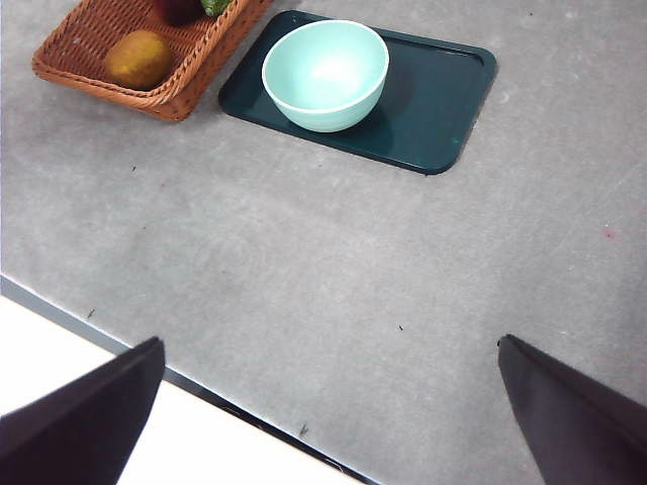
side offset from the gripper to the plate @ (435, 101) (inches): 4 right
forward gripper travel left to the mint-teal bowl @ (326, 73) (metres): 0.41
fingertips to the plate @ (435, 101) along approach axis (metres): 0.38
